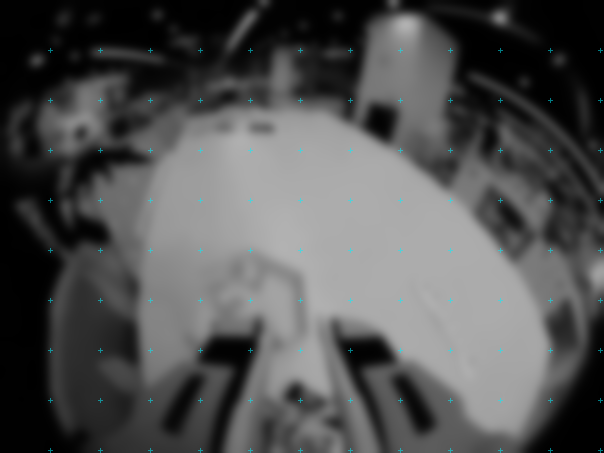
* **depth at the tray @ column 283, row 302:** 335 millimetres.
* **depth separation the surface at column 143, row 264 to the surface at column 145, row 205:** 1616 millimetres.
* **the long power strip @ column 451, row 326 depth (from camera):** 309 millimetres.
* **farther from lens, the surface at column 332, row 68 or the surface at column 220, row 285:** The surface at column 332, row 68.
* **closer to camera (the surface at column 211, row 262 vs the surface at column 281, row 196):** The surface at column 211, row 262.
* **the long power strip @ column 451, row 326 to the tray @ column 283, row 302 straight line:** 379 millimetres.
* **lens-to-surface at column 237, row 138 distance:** 895 millimetres.
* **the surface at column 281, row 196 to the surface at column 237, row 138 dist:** 558 millimetres.
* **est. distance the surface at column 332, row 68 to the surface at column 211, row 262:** 6605 millimetres.
